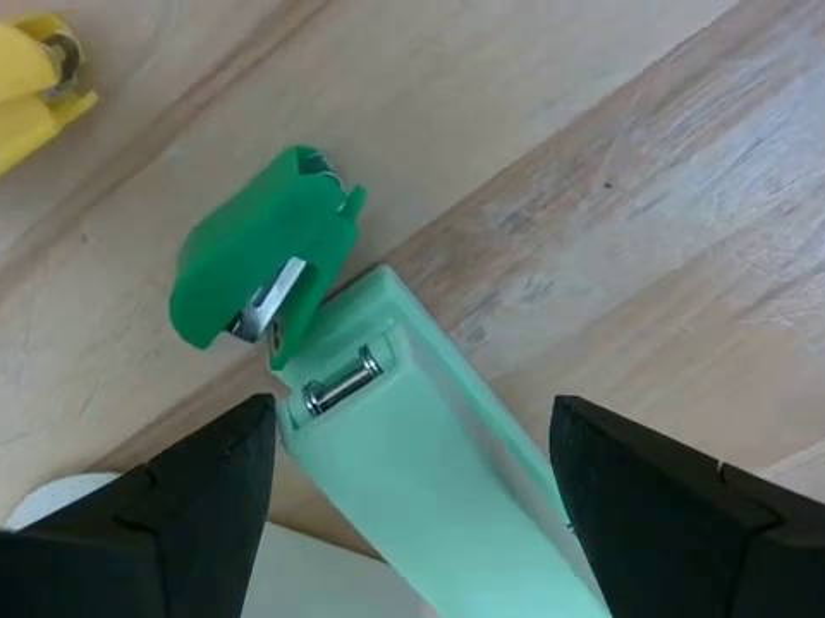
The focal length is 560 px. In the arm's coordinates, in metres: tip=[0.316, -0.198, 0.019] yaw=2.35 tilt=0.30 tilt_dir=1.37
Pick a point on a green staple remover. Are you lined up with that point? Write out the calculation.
Green staple remover: at (255, 277)
Going straight down, the gripper lands at: (409, 411)
Error right in the picture ≈ -0.026 m
Error up in the picture ≈ 0.029 m
Picture right, in the arm's axes = (cos(yaw), sin(yaw)) = (cos(2.35), sin(2.35)) = (-0.703, 0.711)
Picture up, in the arm's axes = (-sin(yaw), cos(yaw)) = (-0.711, -0.703)
Move = error right · picture right + error up · picture up = -0.026 · (-0.703, 0.711) + 0.029 · (-0.711, -0.703) = (-0.002, -0.039) m
New position = tip + move = (0.316, -0.198) + (-0.002, -0.039) = (0.314, -0.237) m
Distance to move = √((-0.002)² + (-0.039)²) = 0.039 m
Lined up (within 0.02 m)? 0.039 ≥ 0.02, so no
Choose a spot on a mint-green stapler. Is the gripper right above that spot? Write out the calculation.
Mint-green stapler: at (423, 464)
Going straight down, the gripper lands at: (409, 411)
Error right in the picture ≈ -0.001 m
Error up in the picture ≈ 0.003 m
Picture right, in the arm's axes = (cos(yaw), sin(yaw)) = (cos(2.35), sin(2.35)) = (-0.703, 0.711)
Picture up, in the arm's axes = (-sin(yaw), cos(yaw)) = (-0.711, -0.703)
Move = error right · picture right + error up · picture up = -0.001 · (-0.703, 0.711) + 0.003 · (-0.711, -0.703) = (-0.001, -0.003) m
New position = tip + move = (0.316, -0.198) + (-0.001, -0.003) = (0.315, -0.201) m
Distance to move = √((-0.001)² + (-0.003)²) = 0.003 m
Lined up (within 0.02 m)? 0.003 < 0.02, so yes
